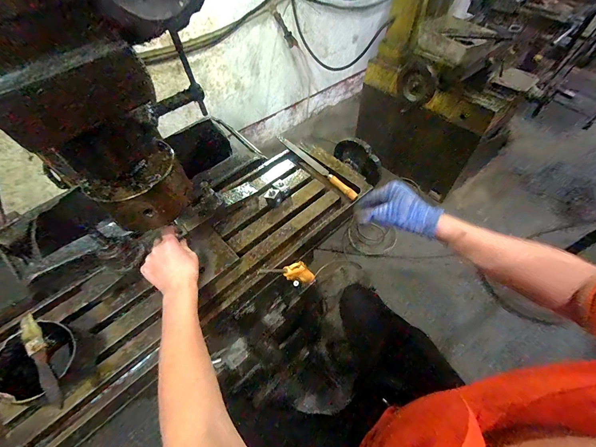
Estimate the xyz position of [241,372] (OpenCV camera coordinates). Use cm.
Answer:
(-11.9, 31.4, 57.0)

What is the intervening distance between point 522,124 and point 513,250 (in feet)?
4.920

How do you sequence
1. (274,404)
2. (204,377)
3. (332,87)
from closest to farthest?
(204,377), (274,404), (332,87)

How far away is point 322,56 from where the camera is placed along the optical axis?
2.078 metres

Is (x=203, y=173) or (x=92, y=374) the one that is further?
(x=203, y=173)

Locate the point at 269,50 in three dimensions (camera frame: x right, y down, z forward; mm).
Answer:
(-178, -1097, 1709)

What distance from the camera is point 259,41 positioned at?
1.615 metres

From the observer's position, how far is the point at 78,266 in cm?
53.0

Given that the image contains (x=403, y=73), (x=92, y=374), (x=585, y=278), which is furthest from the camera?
(x=403, y=73)

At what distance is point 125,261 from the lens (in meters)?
0.448

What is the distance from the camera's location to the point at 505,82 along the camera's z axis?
124.0cm

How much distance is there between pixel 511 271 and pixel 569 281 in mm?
59

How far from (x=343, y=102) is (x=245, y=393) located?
2.486 metres

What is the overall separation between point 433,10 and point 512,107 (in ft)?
2.569

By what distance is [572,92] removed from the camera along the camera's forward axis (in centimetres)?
117.4

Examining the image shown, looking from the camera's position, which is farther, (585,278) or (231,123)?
(231,123)

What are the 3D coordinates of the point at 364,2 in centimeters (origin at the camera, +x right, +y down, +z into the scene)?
(47.3, -158.1, 193.3)

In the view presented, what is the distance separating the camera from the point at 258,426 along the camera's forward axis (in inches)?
20.59

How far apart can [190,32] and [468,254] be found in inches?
61.56

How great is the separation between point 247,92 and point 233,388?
176.1 centimetres

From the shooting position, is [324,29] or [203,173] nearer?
[203,173]

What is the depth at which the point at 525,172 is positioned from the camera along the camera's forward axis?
5.598 feet

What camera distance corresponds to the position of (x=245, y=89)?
5.848 ft
